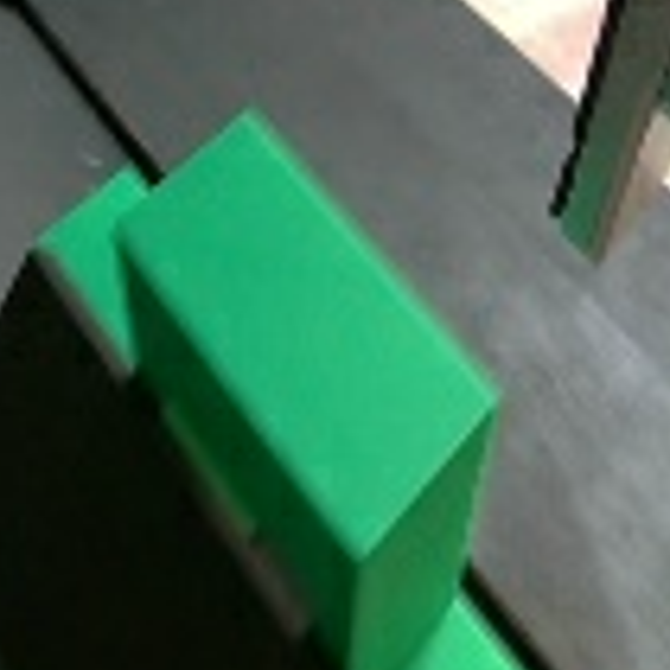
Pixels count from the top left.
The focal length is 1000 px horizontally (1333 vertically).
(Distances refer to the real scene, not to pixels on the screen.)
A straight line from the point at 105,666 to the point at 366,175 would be 319 millimetres long.
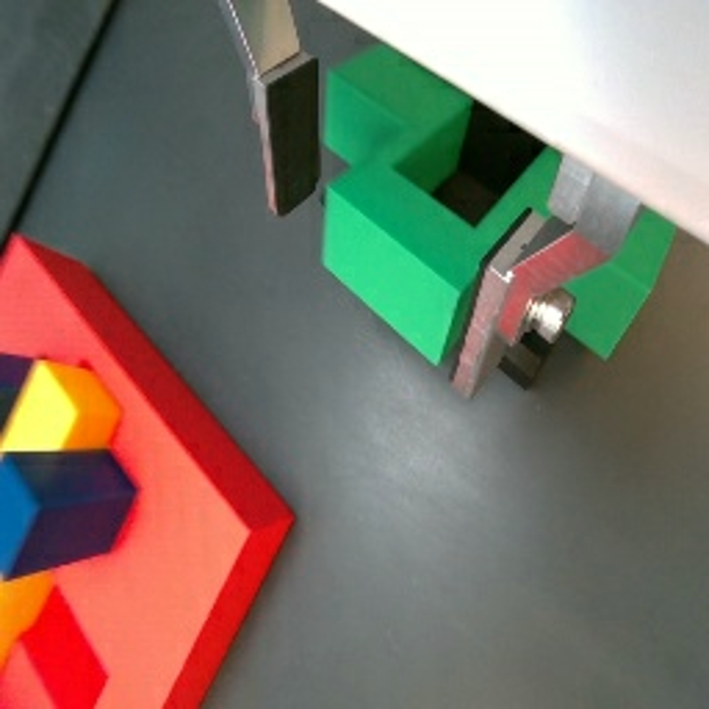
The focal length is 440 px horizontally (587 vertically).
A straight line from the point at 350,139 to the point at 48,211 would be 288 millimetres long.
